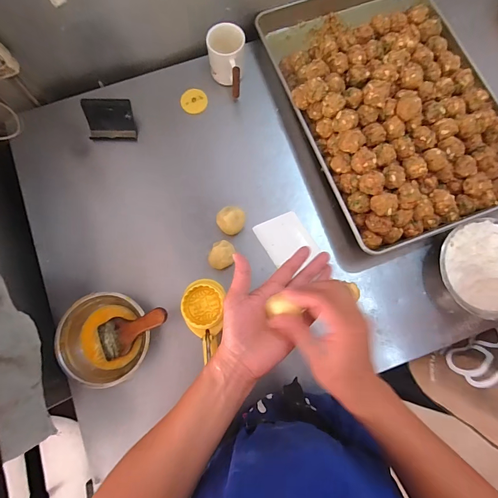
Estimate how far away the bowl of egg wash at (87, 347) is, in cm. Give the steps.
Edge pixels: (54, 340), (149, 340)
Actual size across the view ≈ 18.2 cm
Apparent size = 149 - 54 = 95 px
Focal length ≈ 320 px
Depth = focal length × actual size / apparent size = 320 × 18.2 / 95 = 61.3 cm
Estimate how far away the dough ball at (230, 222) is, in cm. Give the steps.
Edge pixels: (230, 206), (230, 236)
Actual size across the view ≈ 6.2 cm
Apparent size = 236 - 206 = 30 px
Depth = focal length × actual size / apparent size = 320 × 6.2 / 30 = 66.1 cm
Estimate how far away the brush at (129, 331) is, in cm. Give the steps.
Edge pixels: (99, 342), (167, 315)
Actual size across the view ≈ 13.6 cm
Apparent size = √((167 - 99)² + (342 - 315)²) = 73 px
Depth = focal length × actual size / apparent size = 320 × 13.6 / 73 = 59.6 cm
